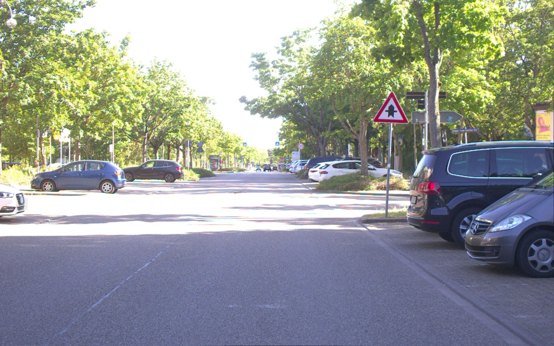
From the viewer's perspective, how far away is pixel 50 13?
4248cm

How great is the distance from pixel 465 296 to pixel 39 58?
33.6 meters

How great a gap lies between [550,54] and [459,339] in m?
43.3

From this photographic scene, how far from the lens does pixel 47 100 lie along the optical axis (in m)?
45.2

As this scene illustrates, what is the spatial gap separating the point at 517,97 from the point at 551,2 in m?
5.59

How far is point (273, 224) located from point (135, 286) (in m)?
11.4

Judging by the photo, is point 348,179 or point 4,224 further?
point 348,179

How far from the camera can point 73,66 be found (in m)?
53.9

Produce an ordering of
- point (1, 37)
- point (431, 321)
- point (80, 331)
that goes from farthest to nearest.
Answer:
point (1, 37), point (431, 321), point (80, 331)

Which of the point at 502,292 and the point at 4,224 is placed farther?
the point at 4,224

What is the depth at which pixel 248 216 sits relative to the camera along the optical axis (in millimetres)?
25789

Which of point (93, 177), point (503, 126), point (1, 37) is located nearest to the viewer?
point (1, 37)

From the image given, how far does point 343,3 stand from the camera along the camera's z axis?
47.2 meters

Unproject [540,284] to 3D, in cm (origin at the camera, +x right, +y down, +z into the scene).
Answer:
(322, 139, 1201)

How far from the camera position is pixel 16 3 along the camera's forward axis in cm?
4359

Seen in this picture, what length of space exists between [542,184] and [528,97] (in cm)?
4000

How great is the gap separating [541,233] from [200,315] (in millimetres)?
5056

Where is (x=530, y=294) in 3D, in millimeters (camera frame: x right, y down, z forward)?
(2876, 1403, 11132)

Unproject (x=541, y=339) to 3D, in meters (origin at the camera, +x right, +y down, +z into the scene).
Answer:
(2.27, 1.44, 8.41)

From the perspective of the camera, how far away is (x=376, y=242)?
1859 cm

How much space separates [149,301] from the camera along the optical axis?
34.8 feet

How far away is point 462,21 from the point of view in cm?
2522

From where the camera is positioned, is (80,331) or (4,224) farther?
(4,224)
